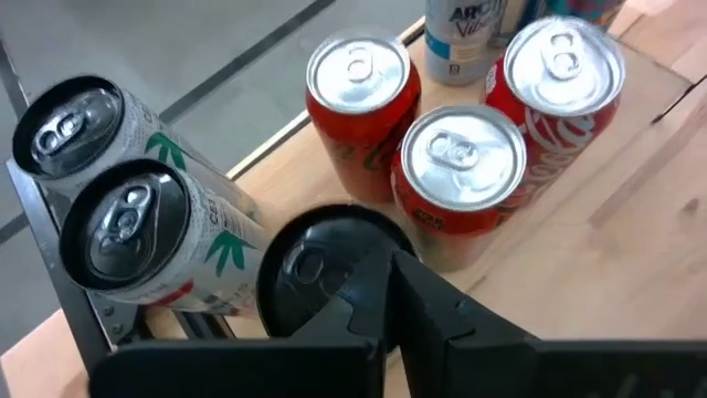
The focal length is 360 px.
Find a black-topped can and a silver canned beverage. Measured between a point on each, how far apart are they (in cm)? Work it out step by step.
Black-topped can: at (329, 237), depth ≈ 12.4 cm
Silver canned beverage: at (460, 20), depth ≈ 24.9 cm
Gap in the image plane ≈ 16.1 cm
Depth gap = 24.9 − 12.4 = 12.5 cm
Distance = √(gap in the image plane² + depth gap²) = √(16.1² + 12.5²) = 20.4 cm
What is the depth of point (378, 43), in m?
0.188
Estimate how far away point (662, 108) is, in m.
0.279
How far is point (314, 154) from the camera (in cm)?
31.2
